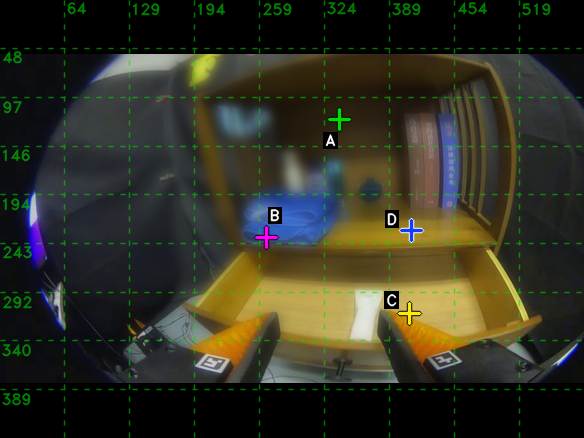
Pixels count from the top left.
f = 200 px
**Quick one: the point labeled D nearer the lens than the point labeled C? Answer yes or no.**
no

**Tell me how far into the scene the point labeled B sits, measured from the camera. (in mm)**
405

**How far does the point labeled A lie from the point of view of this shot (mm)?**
546

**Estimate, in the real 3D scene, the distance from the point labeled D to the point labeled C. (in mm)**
183

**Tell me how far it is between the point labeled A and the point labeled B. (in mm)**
458

